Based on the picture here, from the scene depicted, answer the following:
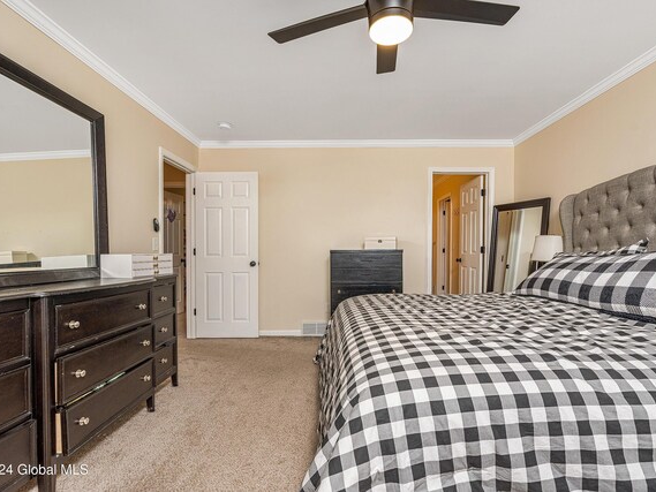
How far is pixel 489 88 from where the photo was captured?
8.70 feet

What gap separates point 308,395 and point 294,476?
820mm

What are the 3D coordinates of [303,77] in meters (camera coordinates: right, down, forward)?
(-0.18, -1.28, 2.53)

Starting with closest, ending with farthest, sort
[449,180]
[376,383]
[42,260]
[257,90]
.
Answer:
1. [376,383]
2. [42,260]
3. [257,90]
4. [449,180]

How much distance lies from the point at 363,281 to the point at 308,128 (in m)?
1.77

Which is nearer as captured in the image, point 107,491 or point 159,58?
point 107,491

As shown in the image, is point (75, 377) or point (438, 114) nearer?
point (75, 377)

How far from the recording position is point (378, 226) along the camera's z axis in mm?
4030

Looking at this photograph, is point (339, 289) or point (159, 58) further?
point (339, 289)

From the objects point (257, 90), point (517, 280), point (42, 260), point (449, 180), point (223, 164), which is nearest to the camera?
point (42, 260)

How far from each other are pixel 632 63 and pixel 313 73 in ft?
7.33

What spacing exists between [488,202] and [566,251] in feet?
4.99

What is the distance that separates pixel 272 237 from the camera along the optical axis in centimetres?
408

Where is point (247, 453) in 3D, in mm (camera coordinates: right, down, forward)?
(-413, 1070, 1726)

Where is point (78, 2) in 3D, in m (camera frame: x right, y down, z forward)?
(-1.32, -1.29, 1.81)

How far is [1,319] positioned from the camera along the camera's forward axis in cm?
126

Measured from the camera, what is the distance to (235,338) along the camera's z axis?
394 cm

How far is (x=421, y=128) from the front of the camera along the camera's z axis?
11.7 feet

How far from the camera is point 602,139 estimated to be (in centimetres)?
254

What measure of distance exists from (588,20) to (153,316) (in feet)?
10.4

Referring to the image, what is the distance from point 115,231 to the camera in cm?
257

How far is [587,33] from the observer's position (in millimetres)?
1942

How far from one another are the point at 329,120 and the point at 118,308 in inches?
98.4
